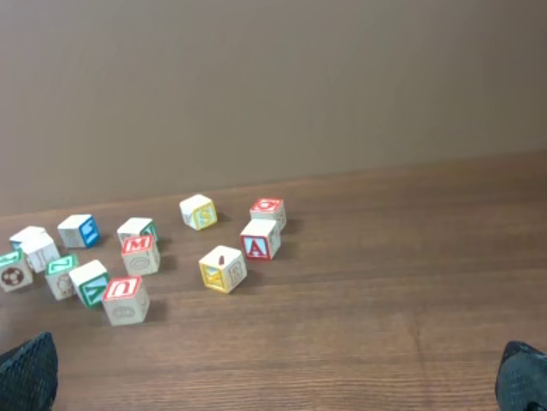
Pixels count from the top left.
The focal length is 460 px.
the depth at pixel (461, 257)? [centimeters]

42

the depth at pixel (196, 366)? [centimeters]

35

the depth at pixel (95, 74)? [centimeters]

58

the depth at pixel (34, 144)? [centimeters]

63

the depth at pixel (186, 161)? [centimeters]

63

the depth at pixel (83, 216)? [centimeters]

55

